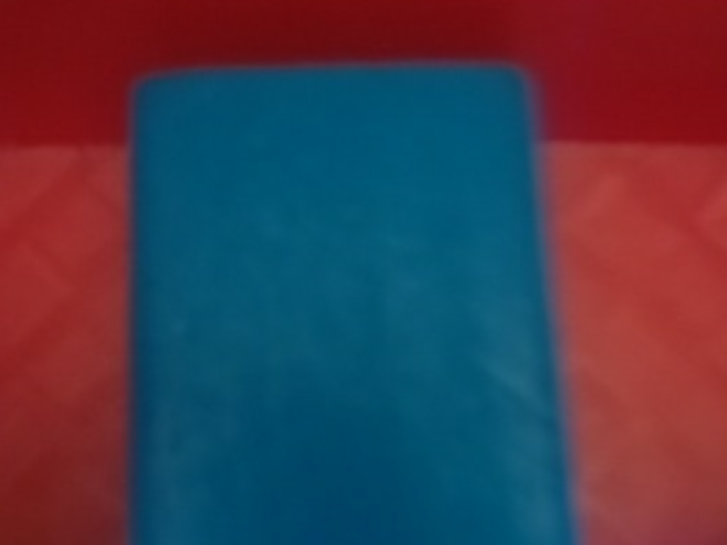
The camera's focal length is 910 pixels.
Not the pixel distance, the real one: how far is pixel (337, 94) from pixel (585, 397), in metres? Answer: 0.029 m
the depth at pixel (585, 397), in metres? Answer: 0.069 m
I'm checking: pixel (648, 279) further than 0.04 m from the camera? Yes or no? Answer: yes
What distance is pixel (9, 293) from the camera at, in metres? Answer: 0.072 m
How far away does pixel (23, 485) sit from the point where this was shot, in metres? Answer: 0.068 m
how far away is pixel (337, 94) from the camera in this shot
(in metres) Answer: 0.064 m
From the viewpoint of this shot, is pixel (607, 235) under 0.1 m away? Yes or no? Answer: yes
